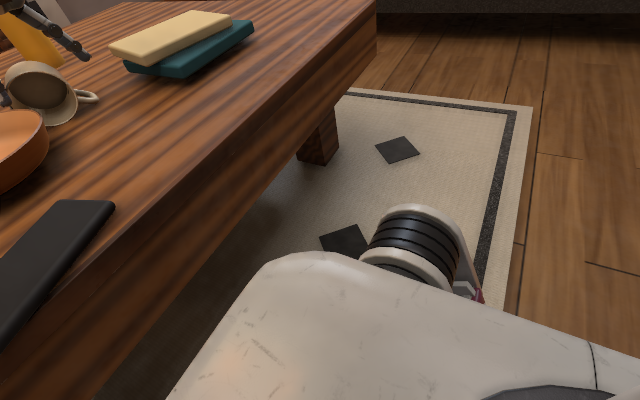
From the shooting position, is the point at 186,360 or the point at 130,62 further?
the point at 186,360

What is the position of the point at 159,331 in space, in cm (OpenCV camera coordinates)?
(-40.4, 33.1, 79.2)

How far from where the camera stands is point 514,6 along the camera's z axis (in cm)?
140.9

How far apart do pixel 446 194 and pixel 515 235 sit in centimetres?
21.2

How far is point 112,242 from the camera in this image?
0.330m

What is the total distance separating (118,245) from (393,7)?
1.779 m

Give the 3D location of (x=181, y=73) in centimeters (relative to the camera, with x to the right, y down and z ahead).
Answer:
(-24.1, -22.0, 54.8)

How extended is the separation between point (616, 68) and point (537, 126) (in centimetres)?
56.7

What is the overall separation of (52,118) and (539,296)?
41.89 inches

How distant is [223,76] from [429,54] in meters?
1.431

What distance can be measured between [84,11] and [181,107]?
3.562 m

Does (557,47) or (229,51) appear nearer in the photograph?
(229,51)

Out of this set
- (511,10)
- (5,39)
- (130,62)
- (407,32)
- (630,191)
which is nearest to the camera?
(130,62)

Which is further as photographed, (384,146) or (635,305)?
(384,146)

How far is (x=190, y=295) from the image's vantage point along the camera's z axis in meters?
0.850

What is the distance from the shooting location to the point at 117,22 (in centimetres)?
98.0

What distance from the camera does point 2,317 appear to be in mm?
267

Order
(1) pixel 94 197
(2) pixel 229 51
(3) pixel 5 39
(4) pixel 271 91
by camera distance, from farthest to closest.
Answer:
(3) pixel 5 39 → (2) pixel 229 51 → (4) pixel 271 91 → (1) pixel 94 197

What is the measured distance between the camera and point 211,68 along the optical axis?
61.4 centimetres

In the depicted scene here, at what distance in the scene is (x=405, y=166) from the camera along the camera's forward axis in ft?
3.522

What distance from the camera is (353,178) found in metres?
1.071

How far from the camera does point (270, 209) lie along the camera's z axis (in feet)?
3.372

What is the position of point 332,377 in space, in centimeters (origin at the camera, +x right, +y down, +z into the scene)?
(0.7, 10.0, 17.8)
